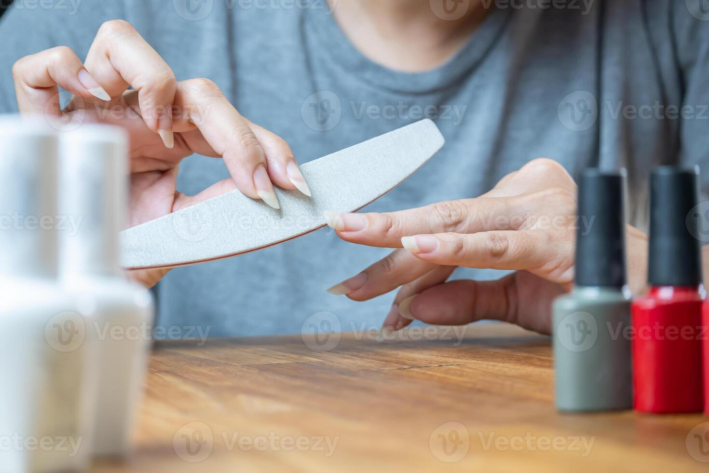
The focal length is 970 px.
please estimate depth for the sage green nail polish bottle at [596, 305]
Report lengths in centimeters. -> It's roughly 30.2 centimetres from the lens.
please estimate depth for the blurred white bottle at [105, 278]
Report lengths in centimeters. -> It's roughly 25.5 centimetres from the lens.
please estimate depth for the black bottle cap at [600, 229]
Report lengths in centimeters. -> It's roughly 30.2 centimetres from the lens.
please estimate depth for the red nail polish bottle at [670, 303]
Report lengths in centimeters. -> It's roughly 30.5 centimetres from the lens.
